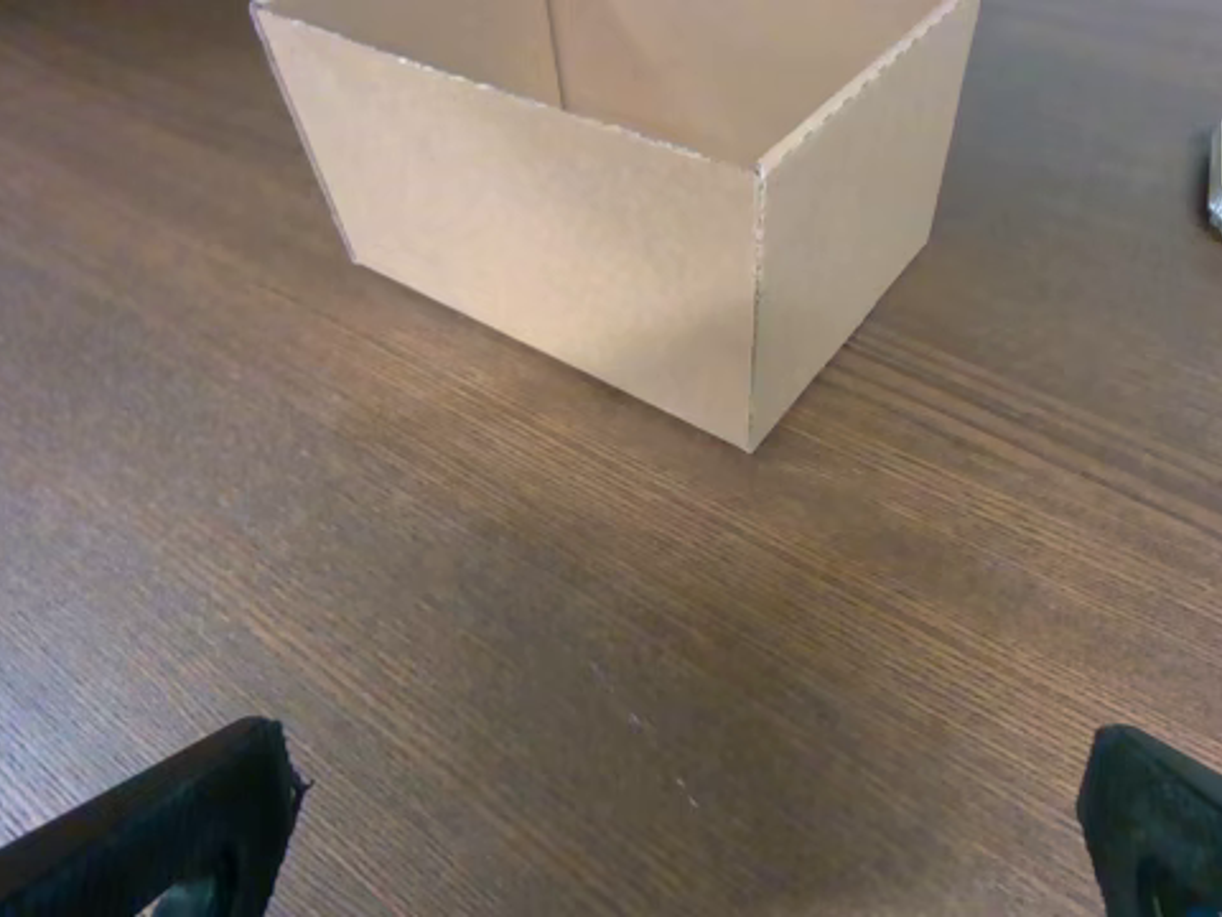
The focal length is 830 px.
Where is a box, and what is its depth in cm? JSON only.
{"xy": [619, 177], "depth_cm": 21.4}
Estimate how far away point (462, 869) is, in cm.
19.6
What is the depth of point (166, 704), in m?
0.23
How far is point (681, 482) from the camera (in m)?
0.27
